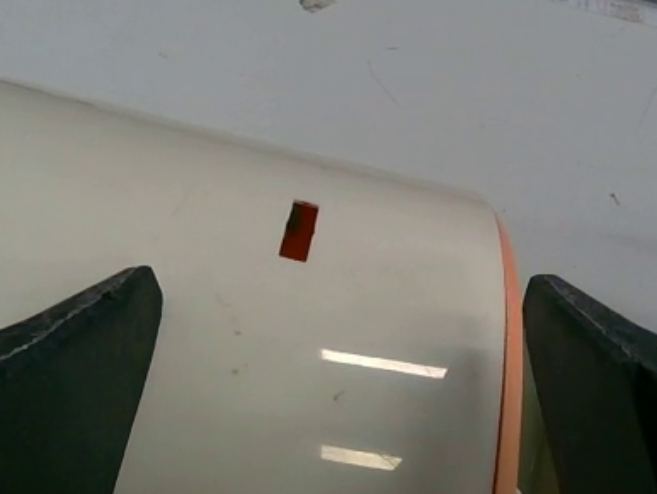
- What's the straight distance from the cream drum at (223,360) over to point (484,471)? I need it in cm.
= 6.4
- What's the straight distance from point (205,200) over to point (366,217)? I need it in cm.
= 4.4
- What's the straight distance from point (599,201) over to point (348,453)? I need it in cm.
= 38.6
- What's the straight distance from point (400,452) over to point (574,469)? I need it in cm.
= 4.4
